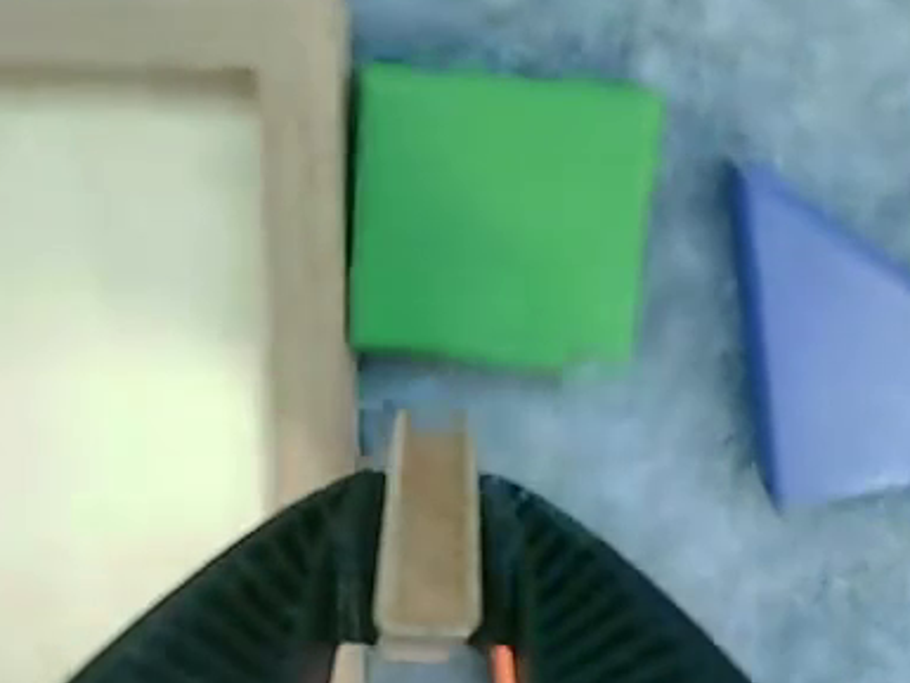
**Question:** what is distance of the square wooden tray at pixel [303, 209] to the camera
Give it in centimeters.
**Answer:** 12.9 cm

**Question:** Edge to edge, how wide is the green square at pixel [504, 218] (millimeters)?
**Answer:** 36 mm

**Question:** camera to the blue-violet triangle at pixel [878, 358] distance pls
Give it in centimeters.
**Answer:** 13.9 cm

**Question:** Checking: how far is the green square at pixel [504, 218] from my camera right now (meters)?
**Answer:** 0.129 m

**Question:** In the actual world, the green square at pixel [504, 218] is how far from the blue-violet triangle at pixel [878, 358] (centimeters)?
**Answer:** 5.3 cm

